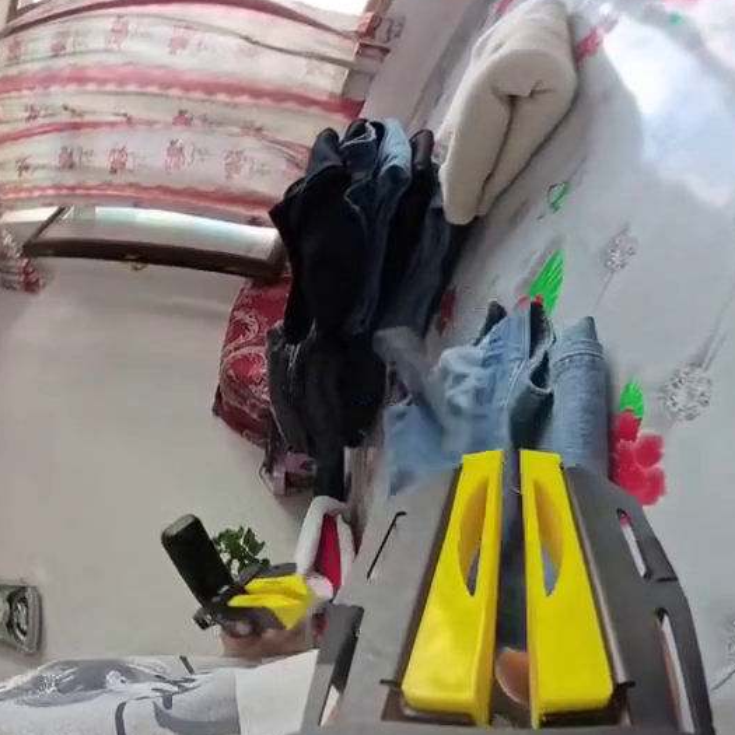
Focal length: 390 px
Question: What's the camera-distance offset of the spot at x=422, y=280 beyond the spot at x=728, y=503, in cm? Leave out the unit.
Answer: 54

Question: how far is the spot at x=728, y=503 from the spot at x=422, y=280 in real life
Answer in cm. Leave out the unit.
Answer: 58

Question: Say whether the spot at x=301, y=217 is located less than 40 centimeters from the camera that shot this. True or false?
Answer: False.

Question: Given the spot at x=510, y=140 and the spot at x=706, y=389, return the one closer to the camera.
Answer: spot at x=706, y=389

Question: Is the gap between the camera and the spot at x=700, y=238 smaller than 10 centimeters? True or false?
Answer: False.

